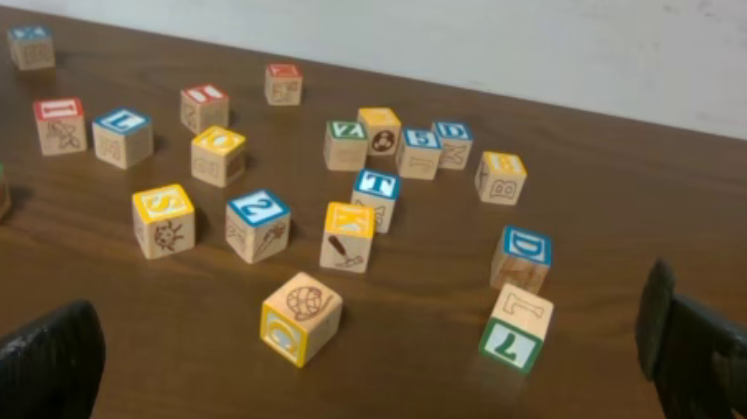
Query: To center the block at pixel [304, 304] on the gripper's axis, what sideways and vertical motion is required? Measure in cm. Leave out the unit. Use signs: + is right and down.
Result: -3.3, 11.3
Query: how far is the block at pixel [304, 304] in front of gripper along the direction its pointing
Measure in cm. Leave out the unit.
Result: 14.5
